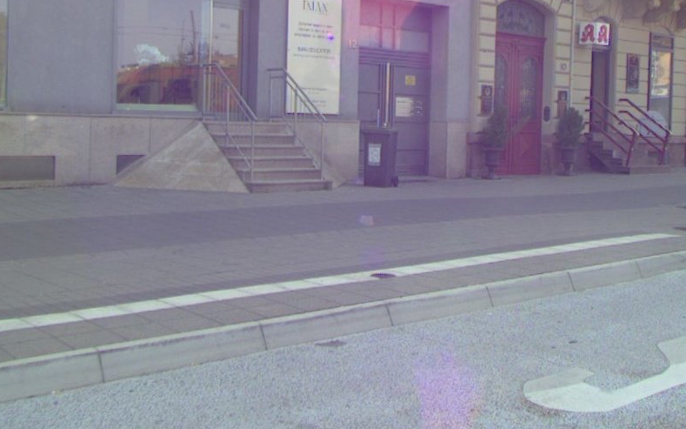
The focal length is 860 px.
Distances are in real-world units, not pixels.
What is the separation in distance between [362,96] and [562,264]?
10.7m

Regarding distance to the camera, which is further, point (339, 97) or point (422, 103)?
point (422, 103)

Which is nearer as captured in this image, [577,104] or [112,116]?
[112,116]

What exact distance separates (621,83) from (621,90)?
209 mm

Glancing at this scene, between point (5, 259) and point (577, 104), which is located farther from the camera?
point (577, 104)

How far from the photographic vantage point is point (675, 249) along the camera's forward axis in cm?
809

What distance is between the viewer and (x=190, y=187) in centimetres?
1313

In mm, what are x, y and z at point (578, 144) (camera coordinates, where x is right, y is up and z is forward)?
(5567, 1591, 20346)

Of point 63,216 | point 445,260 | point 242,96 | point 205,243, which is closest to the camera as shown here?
point 445,260

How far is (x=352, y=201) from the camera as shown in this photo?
12.2m

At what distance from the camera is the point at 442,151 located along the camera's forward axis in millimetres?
18571

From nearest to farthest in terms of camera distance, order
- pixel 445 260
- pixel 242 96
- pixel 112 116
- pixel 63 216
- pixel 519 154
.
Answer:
1. pixel 445 260
2. pixel 63 216
3. pixel 112 116
4. pixel 242 96
5. pixel 519 154

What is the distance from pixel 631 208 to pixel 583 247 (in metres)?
5.59

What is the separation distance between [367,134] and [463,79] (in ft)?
13.5

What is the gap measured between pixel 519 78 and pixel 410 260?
13628 millimetres

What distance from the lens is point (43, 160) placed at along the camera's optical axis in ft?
42.3

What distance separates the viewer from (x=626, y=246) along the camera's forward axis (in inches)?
319

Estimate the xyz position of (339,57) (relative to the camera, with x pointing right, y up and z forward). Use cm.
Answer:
(-6, 287, 1622)

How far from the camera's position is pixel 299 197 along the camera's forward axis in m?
12.6

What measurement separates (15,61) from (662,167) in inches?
606

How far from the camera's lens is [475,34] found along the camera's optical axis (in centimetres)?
1855

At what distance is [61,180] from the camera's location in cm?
1306

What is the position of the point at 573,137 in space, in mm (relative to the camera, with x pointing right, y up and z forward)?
(5432, 1772, 20283)
